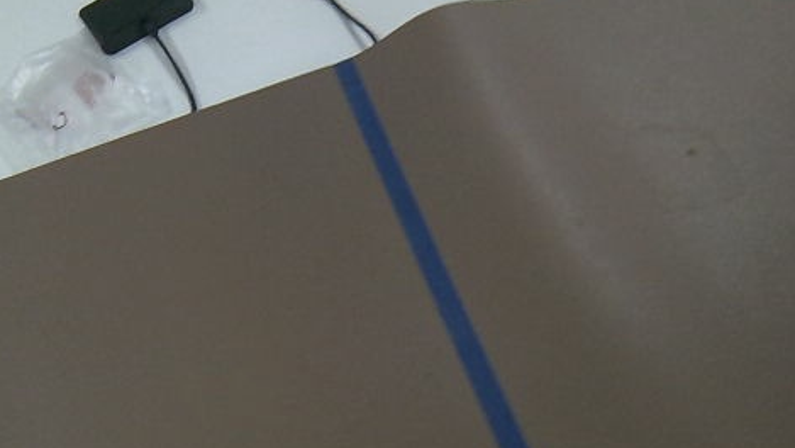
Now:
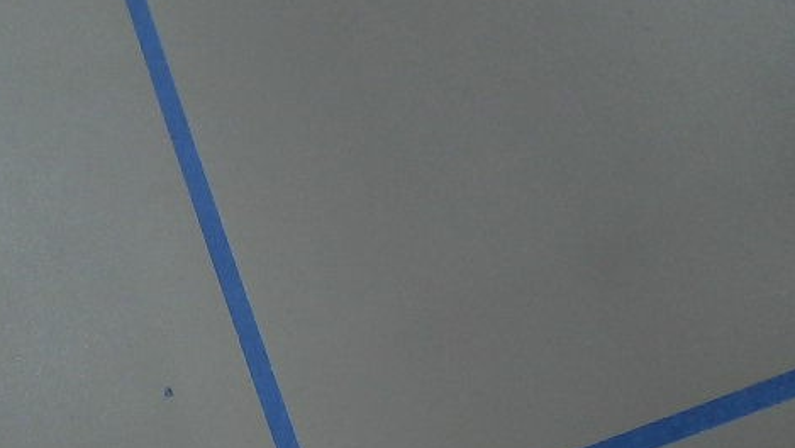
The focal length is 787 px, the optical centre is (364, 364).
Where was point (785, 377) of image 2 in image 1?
out of view
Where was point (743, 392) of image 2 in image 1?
out of view
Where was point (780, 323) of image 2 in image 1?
out of view
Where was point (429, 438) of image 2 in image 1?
out of view
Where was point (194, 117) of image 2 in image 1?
out of view
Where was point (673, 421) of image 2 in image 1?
out of view
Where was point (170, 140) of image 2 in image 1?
out of view
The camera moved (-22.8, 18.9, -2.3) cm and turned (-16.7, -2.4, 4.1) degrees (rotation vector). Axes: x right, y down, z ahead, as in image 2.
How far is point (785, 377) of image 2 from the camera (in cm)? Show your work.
In image 1: out of view, so can't triangulate
Depth by eye ≈ 30.2 cm
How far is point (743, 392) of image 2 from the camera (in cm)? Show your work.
In image 1: out of view, so can't triangulate
Depth by eye ≈ 30.4 cm
